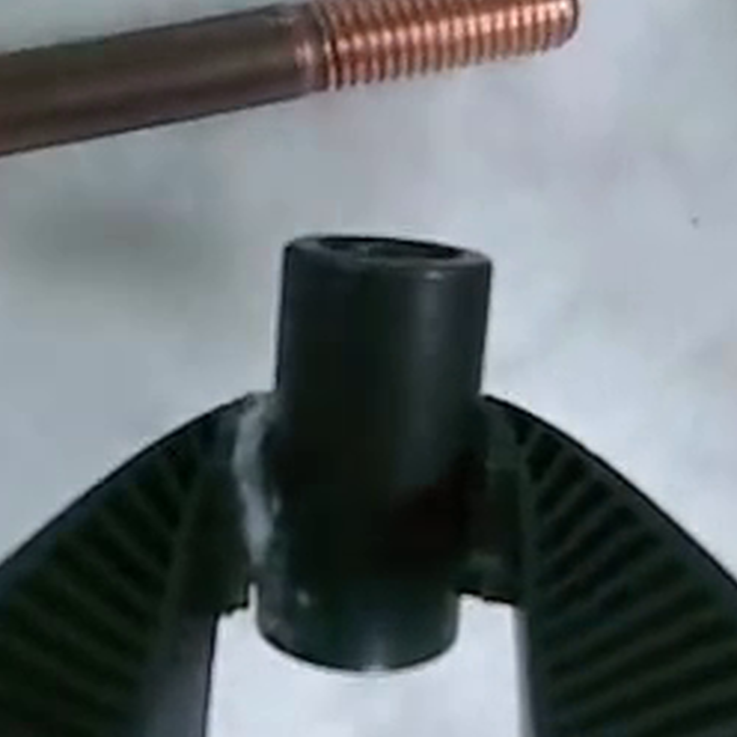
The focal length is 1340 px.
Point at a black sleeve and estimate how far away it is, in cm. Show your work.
Pixel: (384, 313)
Opposite edges: (233, 450), (480, 455)
Apparent size = √((480 - 233)² + (455 - 450)²) = 247 px
Actual size ≈ 2.3 cm
Distance = focal length · actual size / apparent size = 1340 · 2.3 / 247 = 12.5 cm
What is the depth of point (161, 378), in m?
0.147
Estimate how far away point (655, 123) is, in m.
0.154
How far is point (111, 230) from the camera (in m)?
0.145
